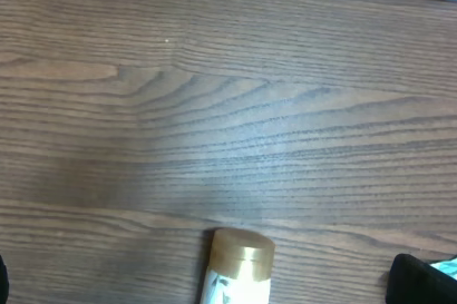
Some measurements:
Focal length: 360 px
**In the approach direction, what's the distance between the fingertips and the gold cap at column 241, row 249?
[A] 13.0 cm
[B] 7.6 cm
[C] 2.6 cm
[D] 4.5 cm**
[A] 13.0 cm

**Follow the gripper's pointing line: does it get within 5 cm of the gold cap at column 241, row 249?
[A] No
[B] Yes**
[A] No

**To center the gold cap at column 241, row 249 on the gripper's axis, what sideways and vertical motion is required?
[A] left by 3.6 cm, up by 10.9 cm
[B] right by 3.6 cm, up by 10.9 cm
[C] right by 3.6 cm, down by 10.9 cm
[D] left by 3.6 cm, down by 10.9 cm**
[C] right by 3.6 cm, down by 10.9 cm

